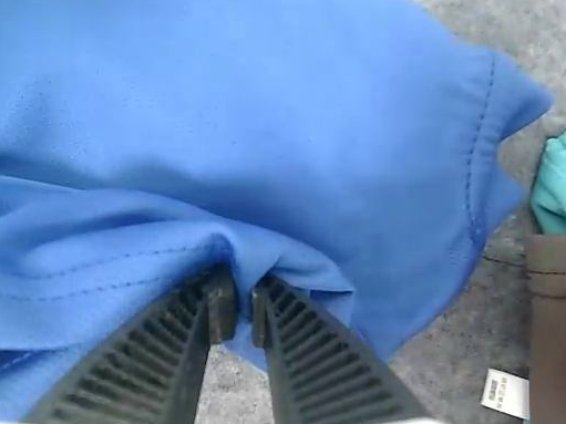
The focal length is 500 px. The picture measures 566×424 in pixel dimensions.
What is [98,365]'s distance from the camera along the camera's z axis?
3.54 inches

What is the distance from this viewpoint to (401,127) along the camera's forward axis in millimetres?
152

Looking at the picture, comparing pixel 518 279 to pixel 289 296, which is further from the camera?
pixel 518 279

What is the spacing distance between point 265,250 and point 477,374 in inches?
4.10

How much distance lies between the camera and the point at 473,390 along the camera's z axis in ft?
0.602

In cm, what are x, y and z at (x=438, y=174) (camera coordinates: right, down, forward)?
(4.6, -1.1, 15.3)

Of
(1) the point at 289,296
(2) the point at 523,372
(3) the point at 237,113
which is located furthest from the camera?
(2) the point at 523,372

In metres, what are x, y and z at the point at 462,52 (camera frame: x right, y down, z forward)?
(0.053, -0.047, 0.151)

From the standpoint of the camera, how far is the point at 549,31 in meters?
0.170

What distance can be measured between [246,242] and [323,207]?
36 millimetres

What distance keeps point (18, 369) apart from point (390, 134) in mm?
120

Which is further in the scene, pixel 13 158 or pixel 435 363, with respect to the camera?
pixel 435 363

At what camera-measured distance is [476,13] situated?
16.5cm

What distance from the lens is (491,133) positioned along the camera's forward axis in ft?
0.492

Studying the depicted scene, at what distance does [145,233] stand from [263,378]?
7.3 centimetres

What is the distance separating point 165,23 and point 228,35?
19mm

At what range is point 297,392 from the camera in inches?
3.57

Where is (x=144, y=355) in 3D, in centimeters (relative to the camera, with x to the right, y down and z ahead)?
(-2.6, 2.7, 9.4)

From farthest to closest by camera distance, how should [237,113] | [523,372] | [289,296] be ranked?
[523,372]
[237,113]
[289,296]

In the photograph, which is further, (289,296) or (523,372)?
(523,372)

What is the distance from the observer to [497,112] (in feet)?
0.492

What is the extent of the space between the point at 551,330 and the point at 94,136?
0.145m

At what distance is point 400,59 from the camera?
0.152 meters
